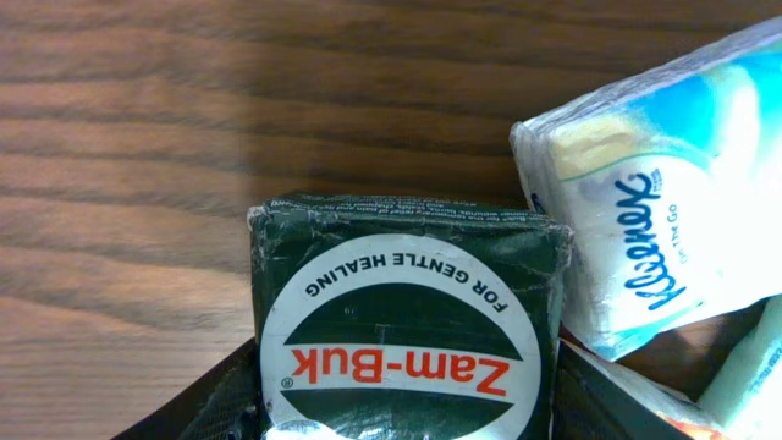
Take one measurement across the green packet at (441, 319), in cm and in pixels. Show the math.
Real span ≈ 5.8 cm
Edge pixels: (254, 313), (557, 324)
Span in the image = √((557 - 254)² + (324 - 313)²) = 303 px
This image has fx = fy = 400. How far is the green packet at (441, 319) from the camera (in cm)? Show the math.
Distance = focal length × real span / span in the image = 400 × 5.8 / 303 = 7.7 cm
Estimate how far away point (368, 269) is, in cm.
7.4
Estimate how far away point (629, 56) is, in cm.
9.7
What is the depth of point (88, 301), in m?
0.113
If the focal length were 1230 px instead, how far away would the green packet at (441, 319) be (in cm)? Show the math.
Distance = focal length × real span / span in the image = 1230 × 5.8 / 303 = 23.5 cm
